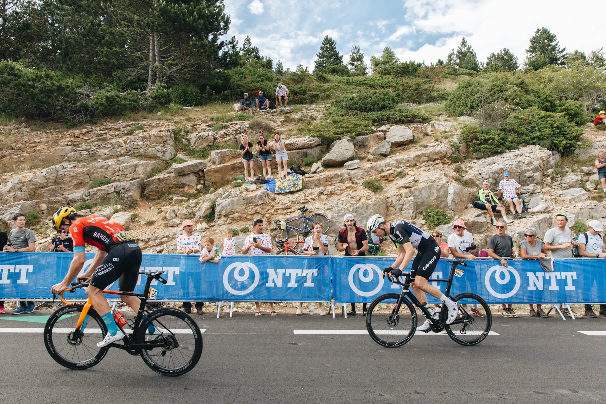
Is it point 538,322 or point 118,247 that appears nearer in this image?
point 118,247

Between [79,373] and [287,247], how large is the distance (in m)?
7.84

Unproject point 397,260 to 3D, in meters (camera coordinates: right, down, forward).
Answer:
(1.55, 0.96, 5.85)

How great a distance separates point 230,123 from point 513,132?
14.1 m

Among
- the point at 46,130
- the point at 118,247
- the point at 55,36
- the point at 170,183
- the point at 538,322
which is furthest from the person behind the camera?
the point at 55,36

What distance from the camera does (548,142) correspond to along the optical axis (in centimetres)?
1619

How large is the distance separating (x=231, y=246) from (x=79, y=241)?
14.9 feet

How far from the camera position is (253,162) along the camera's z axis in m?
15.1

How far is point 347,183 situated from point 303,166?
274 centimetres

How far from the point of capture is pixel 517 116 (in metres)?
17.8

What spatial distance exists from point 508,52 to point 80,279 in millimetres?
63840

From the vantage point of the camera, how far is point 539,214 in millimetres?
13023

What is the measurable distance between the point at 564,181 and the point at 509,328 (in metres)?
11.0

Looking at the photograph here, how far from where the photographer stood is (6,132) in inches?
709

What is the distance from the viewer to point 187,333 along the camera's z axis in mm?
4148

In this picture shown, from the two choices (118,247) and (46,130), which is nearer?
(118,247)

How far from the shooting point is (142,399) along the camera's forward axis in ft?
11.8

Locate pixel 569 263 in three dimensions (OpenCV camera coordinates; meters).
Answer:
(5.84, 1.35, 7.85)

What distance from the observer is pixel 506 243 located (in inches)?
313

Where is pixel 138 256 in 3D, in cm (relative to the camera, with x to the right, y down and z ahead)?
(-206, 68, 450)

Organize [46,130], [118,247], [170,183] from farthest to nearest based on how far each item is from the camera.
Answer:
[46,130]
[170,183]
[118,247]

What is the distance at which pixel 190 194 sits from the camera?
51.1 ft
